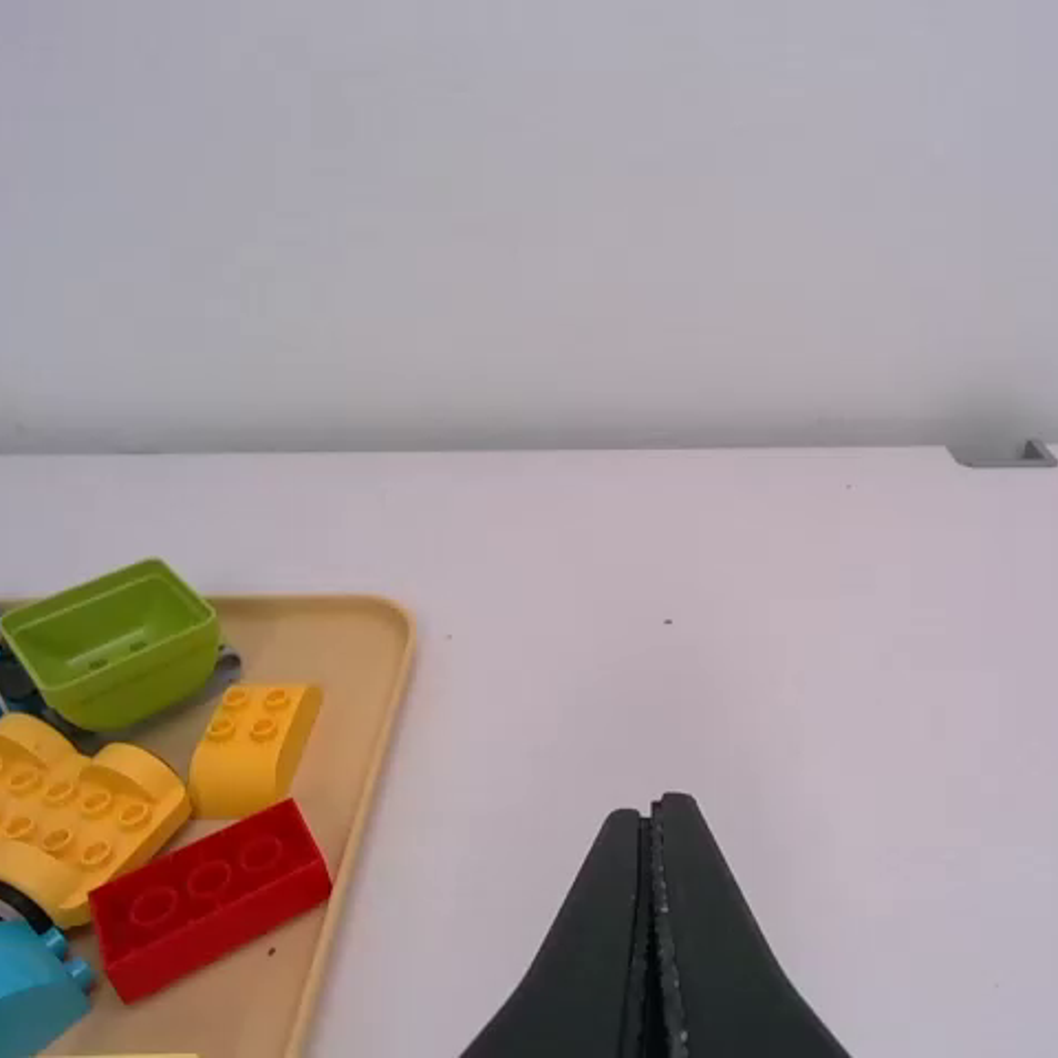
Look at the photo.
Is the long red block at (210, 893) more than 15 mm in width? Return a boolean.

True

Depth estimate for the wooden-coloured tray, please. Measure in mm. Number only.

379

